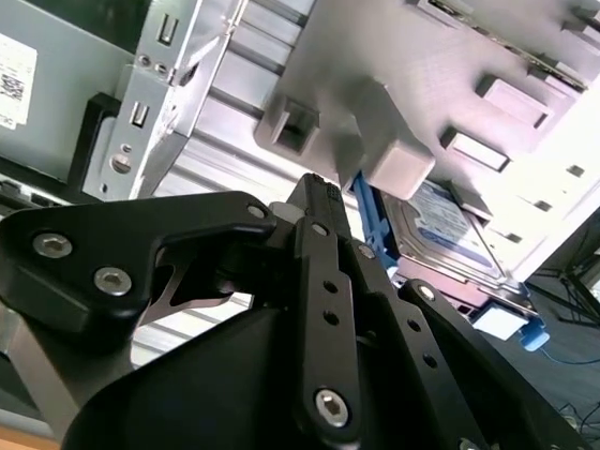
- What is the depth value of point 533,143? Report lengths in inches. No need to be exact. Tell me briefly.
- The distance from the camera to point 533,143 is 14 in.
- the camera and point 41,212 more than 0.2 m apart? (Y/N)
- N
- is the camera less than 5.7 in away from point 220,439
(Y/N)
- Y
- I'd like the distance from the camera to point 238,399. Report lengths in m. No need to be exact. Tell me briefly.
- In camera coordinates, point 238,399 has a depth of 0.07 m.
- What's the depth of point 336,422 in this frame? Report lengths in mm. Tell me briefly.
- The camera sees point 336,422 at a depth of 63 mm.
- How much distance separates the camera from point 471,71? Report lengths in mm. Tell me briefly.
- The depth of point 471,71 is 326 mm.
